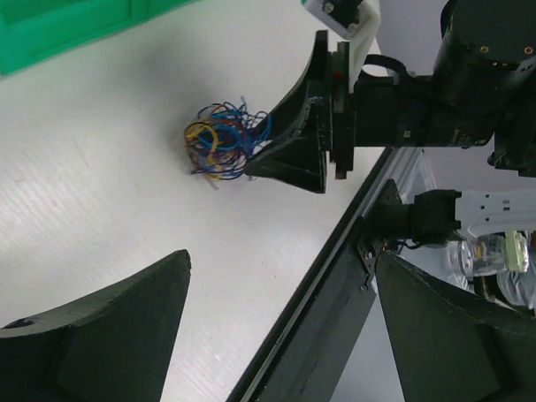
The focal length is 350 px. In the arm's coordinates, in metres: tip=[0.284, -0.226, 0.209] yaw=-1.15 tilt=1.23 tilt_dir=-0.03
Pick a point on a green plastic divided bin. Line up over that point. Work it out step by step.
Green plastic divided bin: pixel (38, 28)
Where the gripper would land: (93, 259)
Gap right in the image ≈ -0.061 m
Gap up in the image ≈ 0.143 m
Image right, in the arm's axes = (cos(yaw), sin(yaw)) = (cos(-1.15), sin(-1.15)) = (0.408, -0.913)
Image up, in the arm's axes = (-sin(yaw), cos(yaw)) = (0.913, 0.408)
Move = gap right * image right + gap up * image up = -0.061 * (0.408, -0.913) + 0.143 * (0.913, 0.408) = (0.106, 0.114) m
Goal = tip + move = (0.284, -0.226) + (0.106, 0.114) = (0.390, -0.112) m
Length of the move = sqrt(0.106^2 + 0.114^2) = 0.156 m
Already lined up (within 0.02 m)? 0.156 >= 0.02, so no
